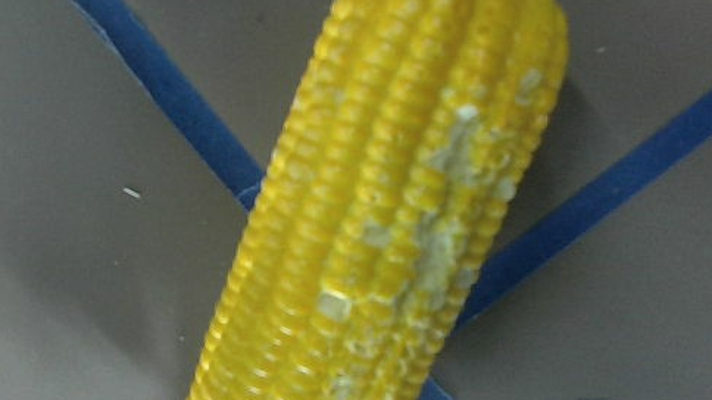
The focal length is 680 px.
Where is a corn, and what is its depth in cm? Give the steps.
Position in the image: (428, 91)
Endpoints: (252, 211), (465, 297)
Size in pixels = sqrt((465 - 252)^2 + (297 - 211)^2) = 230 px
Actual size: about 4.7 cm
Depth = focal length * actual size / size in pixels = 680 * 4.7 / 230 = 13.9 cm
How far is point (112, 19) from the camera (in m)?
0.169
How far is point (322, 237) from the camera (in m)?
0.132
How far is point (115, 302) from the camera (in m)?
0.180
